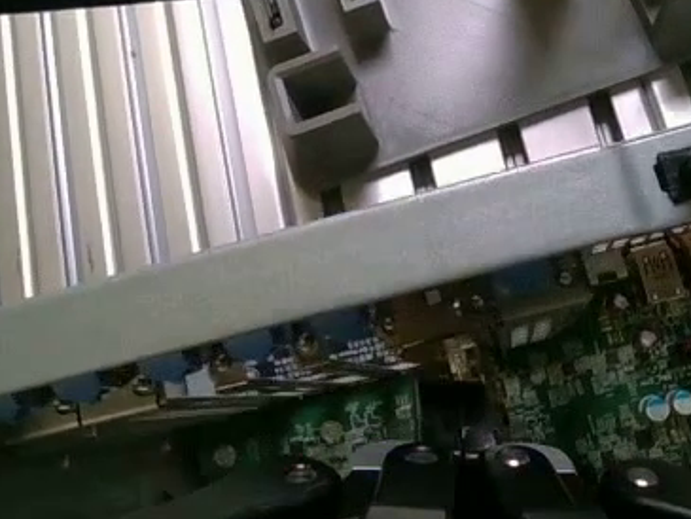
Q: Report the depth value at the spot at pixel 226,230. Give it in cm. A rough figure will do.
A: 33 centimeters
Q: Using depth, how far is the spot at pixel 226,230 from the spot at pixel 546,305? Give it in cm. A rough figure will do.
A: 19 centimeters
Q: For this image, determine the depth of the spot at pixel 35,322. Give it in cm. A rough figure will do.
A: 14 centimeters
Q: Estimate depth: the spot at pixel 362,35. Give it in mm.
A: 319 millimeters
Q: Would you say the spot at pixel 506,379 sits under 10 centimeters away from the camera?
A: no
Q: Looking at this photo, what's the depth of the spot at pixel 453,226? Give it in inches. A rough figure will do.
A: 5 inches
